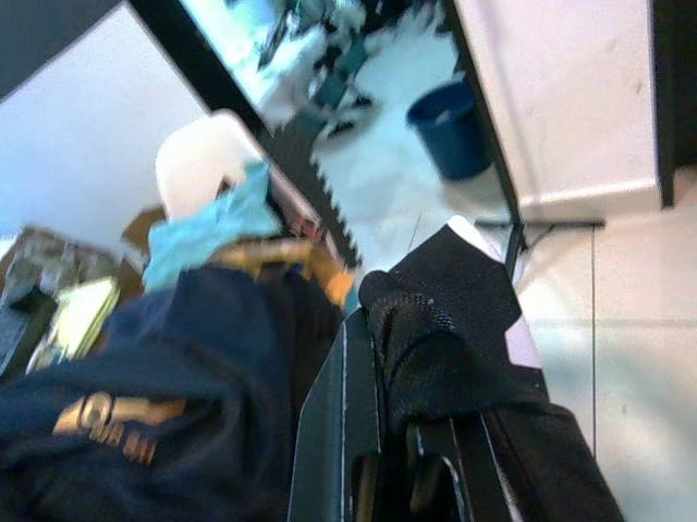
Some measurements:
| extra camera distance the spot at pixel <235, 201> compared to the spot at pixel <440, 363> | 758 mm |
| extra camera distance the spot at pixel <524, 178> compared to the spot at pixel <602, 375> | 243 mm |
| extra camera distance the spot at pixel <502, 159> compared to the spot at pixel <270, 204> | 237 mm |
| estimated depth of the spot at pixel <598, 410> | 881 mm |
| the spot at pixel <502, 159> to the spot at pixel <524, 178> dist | 92 mm |
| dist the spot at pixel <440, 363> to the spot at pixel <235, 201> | 802 mm |
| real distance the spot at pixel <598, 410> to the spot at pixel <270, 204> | 772 mm |
